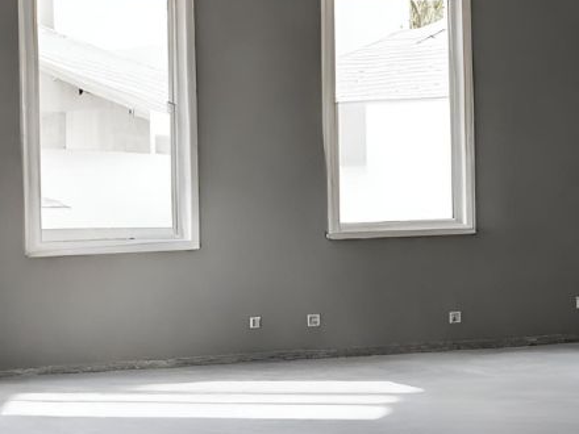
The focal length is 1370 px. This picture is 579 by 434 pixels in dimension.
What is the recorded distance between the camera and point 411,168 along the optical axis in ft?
29.1

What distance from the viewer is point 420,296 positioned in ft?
29.0

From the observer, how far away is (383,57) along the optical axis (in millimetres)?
8760

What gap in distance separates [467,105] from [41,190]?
9.00 feet

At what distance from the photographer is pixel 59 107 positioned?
26.8 ft

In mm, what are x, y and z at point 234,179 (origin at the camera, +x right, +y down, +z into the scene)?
(-332, -227, 8411)

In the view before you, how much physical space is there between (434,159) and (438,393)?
2.13m

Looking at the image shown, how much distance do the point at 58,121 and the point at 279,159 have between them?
4.45ft

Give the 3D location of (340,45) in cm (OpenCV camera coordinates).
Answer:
(32, -108, 870)

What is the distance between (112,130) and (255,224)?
3.39 feet

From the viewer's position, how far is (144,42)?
8.31m

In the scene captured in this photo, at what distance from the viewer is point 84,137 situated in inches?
324

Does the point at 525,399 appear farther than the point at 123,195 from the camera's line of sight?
No

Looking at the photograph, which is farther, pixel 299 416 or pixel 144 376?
pixel 144 376

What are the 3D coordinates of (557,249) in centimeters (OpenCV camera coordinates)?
(178, 21, 906)

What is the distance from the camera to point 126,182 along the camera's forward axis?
327 inches

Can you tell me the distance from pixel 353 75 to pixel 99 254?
1965mm

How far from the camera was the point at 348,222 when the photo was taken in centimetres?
871

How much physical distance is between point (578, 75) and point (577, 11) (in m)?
0.42

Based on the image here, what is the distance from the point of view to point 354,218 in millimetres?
8750

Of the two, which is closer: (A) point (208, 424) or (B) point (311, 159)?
(A) point (208, 424)
